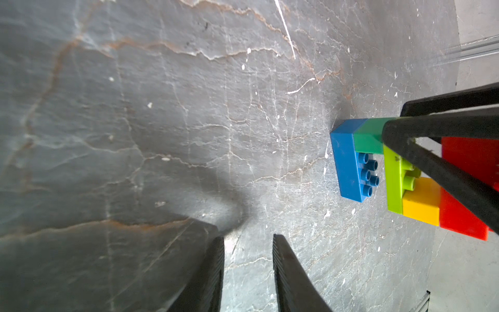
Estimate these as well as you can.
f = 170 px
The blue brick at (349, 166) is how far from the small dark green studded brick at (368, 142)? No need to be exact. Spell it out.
Three centimetres
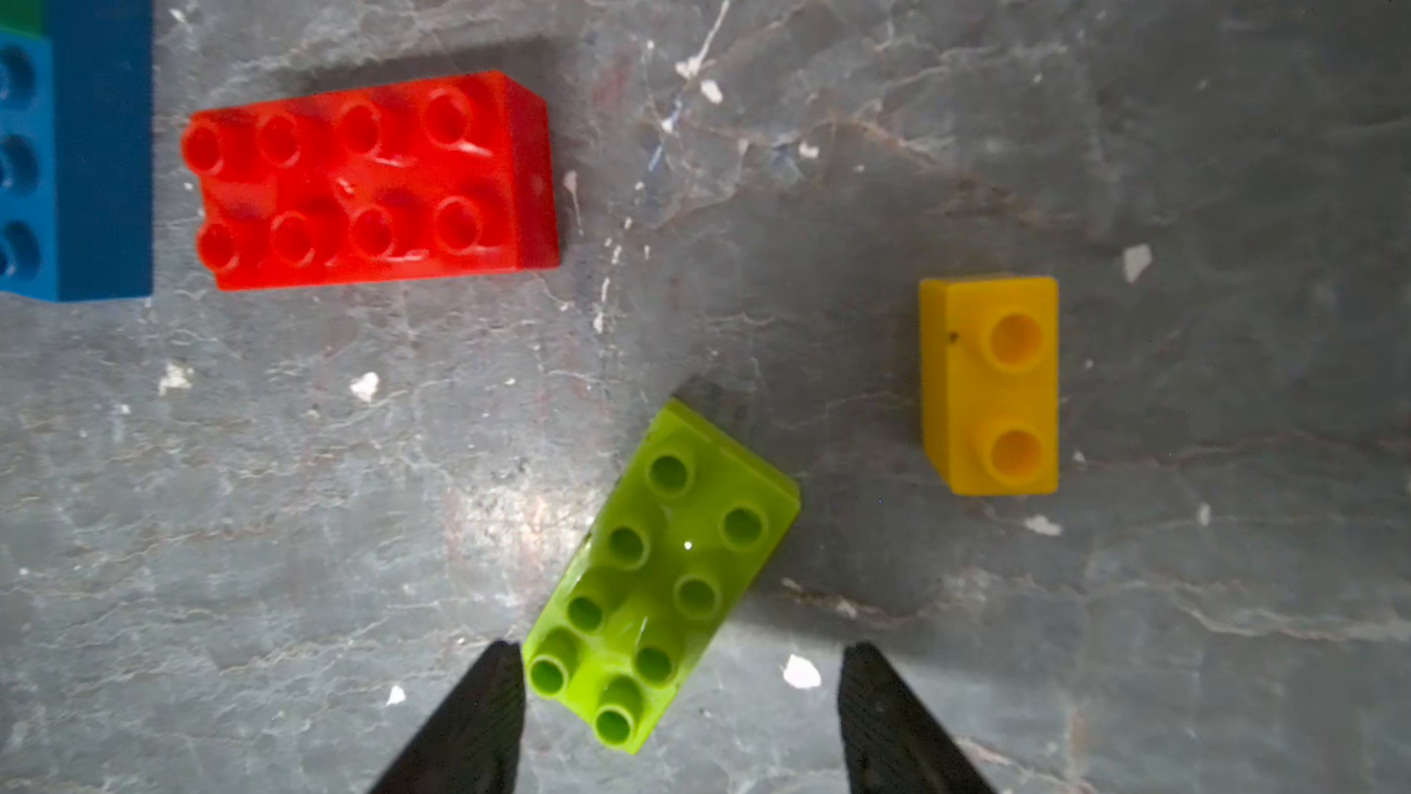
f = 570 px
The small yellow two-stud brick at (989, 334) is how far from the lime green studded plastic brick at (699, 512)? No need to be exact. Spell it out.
Six centimetres
